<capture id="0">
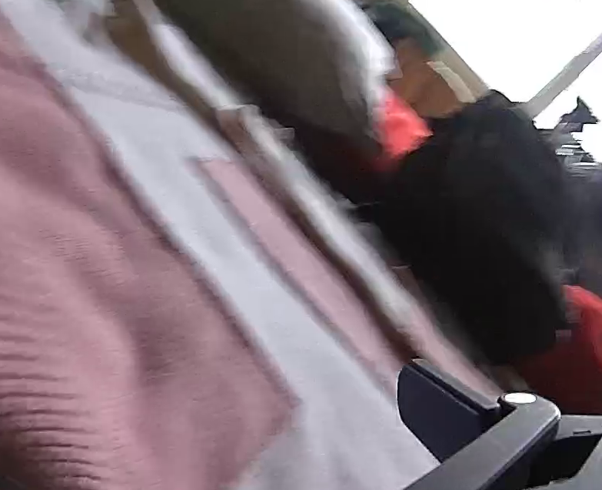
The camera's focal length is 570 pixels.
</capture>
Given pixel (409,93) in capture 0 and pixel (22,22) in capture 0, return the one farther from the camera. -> Pixel (409,93) in capture 0.
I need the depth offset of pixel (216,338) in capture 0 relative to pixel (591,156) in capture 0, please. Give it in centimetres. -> -169.0 cm.
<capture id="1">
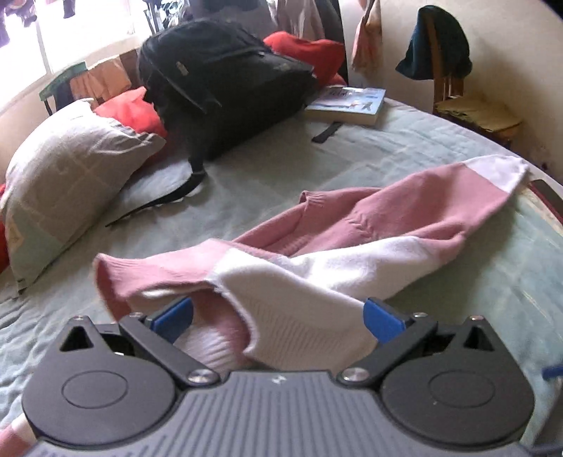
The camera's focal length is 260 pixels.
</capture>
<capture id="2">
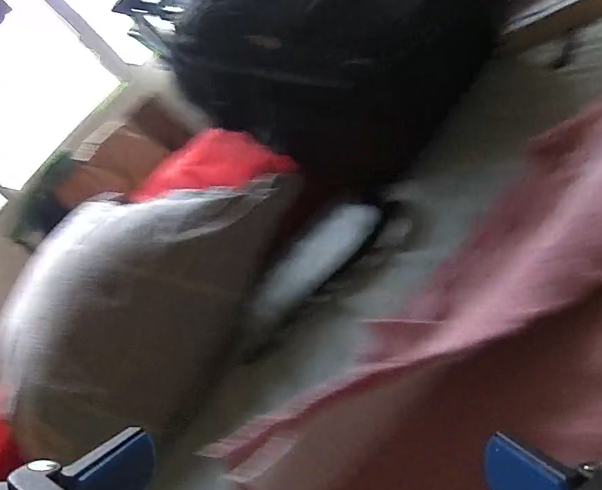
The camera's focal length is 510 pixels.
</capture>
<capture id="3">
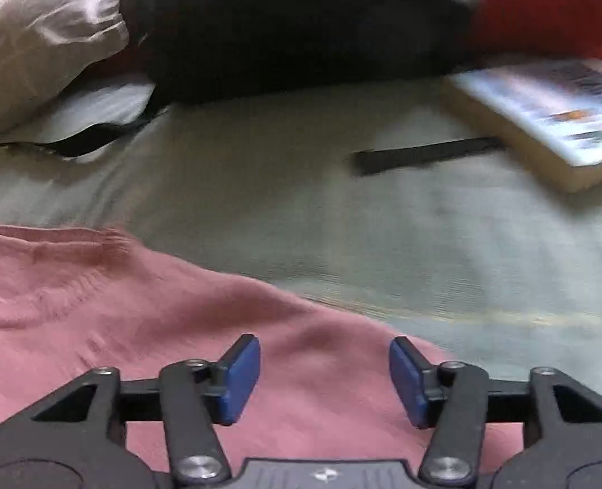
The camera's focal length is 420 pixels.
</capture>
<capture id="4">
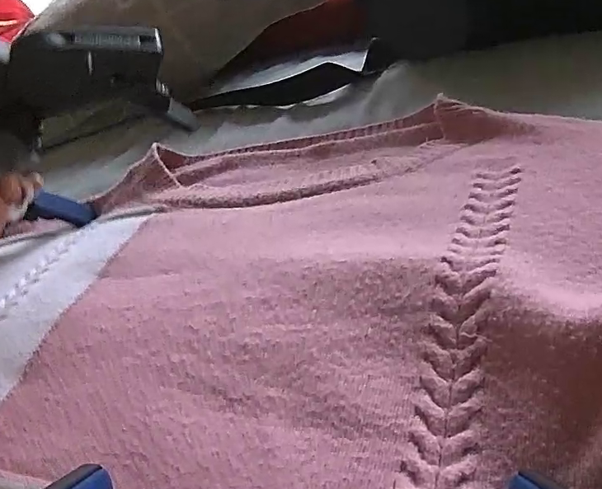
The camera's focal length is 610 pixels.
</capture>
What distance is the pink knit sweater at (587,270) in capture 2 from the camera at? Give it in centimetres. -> 20.6 cm.
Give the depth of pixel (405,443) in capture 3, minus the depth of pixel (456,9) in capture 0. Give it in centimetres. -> -237.1 cm.
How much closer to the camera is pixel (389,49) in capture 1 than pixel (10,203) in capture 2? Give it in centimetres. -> 70.0 cm.
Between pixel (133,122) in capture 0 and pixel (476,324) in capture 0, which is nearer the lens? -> Pixel (133,122) in capture 0.
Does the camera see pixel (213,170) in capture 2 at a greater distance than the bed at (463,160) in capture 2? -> Yep.
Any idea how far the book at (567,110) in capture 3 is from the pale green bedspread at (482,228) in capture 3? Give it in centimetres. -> 19.7 cm.
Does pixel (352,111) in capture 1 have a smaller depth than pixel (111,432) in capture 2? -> Nope.
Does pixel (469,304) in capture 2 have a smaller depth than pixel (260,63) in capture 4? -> Yep.
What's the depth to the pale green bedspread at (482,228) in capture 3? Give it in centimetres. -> 26.1 cm.
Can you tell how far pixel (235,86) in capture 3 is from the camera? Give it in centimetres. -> 38.7 cm.
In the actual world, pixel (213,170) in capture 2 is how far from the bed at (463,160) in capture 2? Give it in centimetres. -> 47.0 cm.
